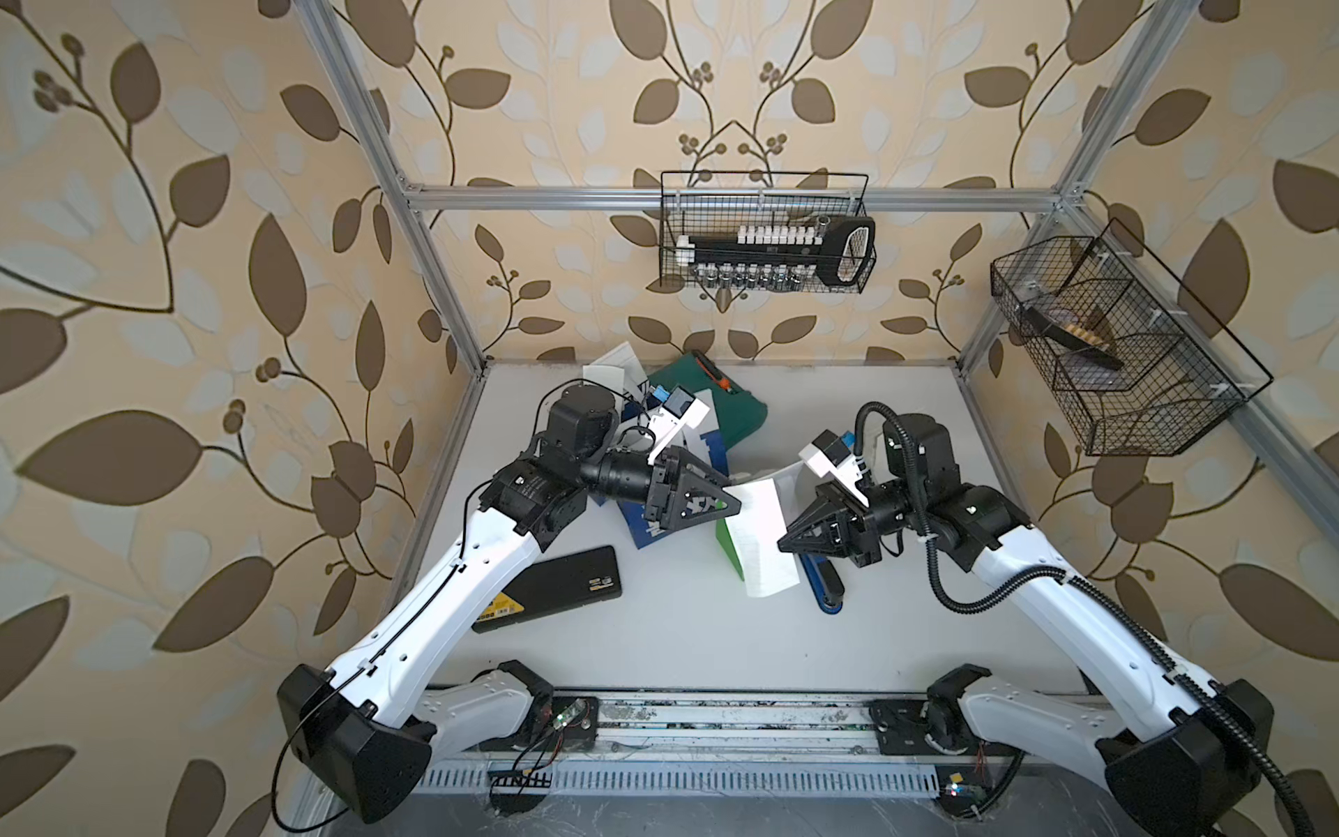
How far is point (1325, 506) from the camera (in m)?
0.533
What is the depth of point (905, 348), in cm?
124.7
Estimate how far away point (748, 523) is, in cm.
61.1
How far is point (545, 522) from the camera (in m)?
0.491
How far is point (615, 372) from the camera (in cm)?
86.9
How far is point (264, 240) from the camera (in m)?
0.648
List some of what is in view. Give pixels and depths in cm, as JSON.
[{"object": "orange black utility knife", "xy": [700, 358], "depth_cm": 110.2}, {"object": "black tool set in basket", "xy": [840, 250], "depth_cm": 84.9}, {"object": "aluminium frame rail base", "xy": [671, 745], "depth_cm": 74.1}, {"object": "dark object in right basket", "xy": [1096, 355], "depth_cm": 78.1}]
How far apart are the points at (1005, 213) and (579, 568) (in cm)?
102.5
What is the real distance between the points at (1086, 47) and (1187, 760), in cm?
92.4
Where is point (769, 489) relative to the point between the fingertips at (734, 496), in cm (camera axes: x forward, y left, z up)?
-0.1, -4.1, 0.7
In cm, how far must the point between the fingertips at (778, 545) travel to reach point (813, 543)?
4.4
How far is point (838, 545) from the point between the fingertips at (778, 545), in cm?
6.8
